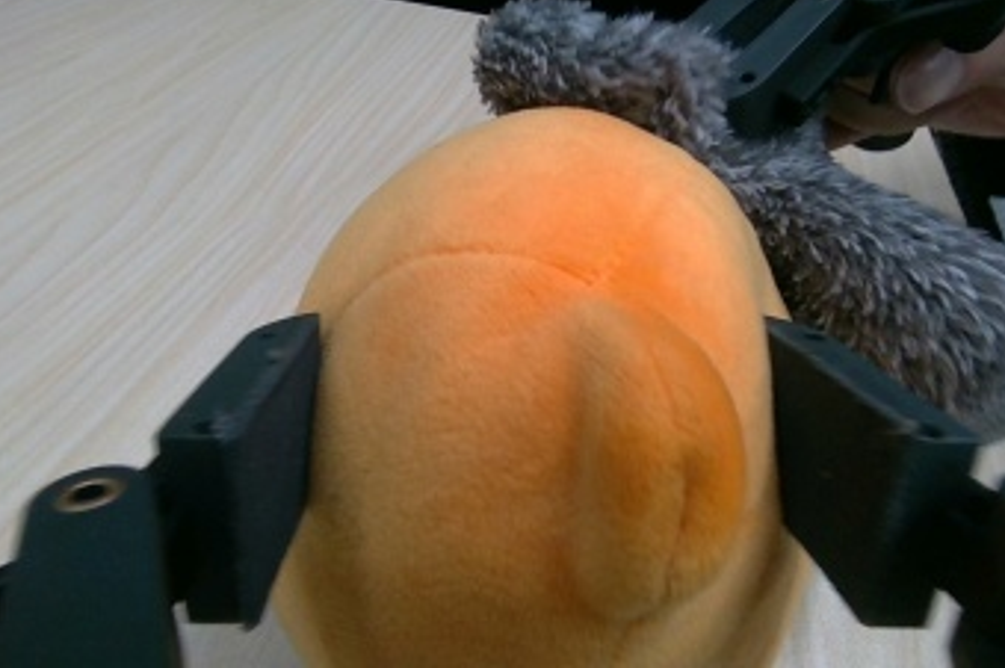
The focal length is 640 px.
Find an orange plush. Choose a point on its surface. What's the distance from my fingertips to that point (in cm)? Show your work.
Where the fingertips would meet: at (527, 356), depth ≈ 11.4 cm
Orange plush: at (542, 403), depth ≈ 7.5 cm
Ahead = object depth - fingertip depth = 7.5 - 11.4 = -3.9 cm
Right of the fingertips ≈ -0.1 cm
Down from the fingertips ≈ 0.3 cm
Straight-line distance = √(ahead² + right² + down²) = √((-3.9)² + (-0.1)² + 0.3²) = 3.9 cm
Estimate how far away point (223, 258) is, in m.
0.25
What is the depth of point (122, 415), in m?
0.20
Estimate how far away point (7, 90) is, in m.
0.34
